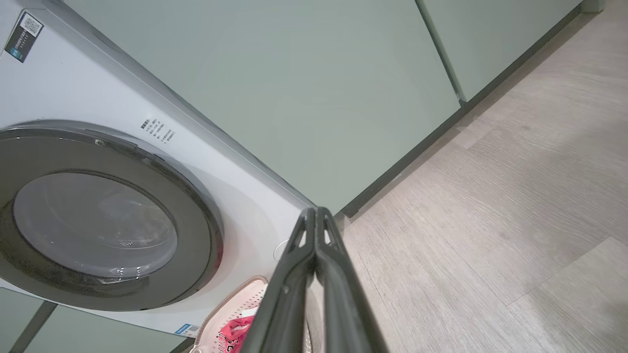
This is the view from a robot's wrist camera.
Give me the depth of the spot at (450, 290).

roughly 17.6 in

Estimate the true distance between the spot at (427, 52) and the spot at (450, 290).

roughly 18.5 in

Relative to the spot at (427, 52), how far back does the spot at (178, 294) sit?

roughly 5.1 in

